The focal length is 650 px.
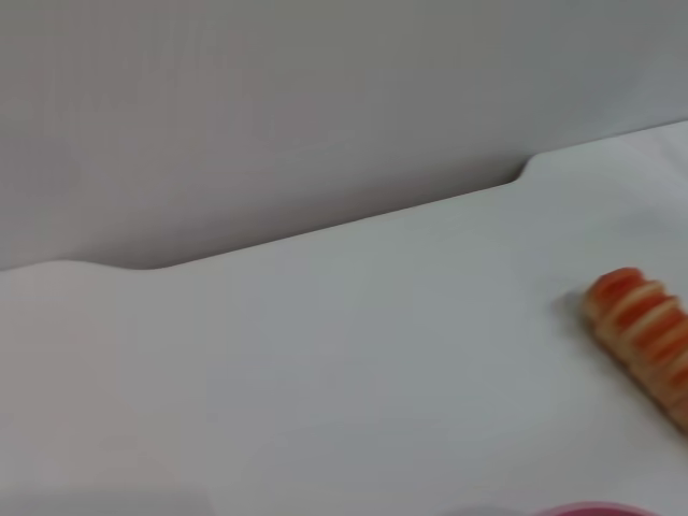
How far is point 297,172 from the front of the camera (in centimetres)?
43.3

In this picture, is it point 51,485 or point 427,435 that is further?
point 427,435

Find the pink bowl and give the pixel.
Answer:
(591, 510)

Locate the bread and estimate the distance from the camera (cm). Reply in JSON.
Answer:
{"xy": [645, 337], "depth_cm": 40.3}

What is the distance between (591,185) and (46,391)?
1.502 ft

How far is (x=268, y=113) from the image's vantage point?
1.254 feet

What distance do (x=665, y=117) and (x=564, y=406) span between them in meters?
0.414

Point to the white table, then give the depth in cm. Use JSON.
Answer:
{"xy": [324, 356], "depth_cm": 37.5}

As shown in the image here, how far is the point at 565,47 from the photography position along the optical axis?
0.490m

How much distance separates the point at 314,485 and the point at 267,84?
21.4 cm

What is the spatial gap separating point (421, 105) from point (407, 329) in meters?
0.157

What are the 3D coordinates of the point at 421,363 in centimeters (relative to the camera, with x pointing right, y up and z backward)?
(5.0, -6.1, -38.9)

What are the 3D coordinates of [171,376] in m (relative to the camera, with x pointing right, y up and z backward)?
(-0.086, -0.061, -0.343)

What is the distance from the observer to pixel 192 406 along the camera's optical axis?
0.334m

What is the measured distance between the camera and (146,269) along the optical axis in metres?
0.421

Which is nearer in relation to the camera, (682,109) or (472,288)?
(472,288)

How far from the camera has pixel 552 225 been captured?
0.517m

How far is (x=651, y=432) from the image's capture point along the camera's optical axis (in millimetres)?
395

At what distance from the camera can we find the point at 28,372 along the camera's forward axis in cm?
32.6

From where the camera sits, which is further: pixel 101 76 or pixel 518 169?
pixel 518 169

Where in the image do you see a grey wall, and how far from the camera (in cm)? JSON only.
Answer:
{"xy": [270, 108], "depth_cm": 38.0}
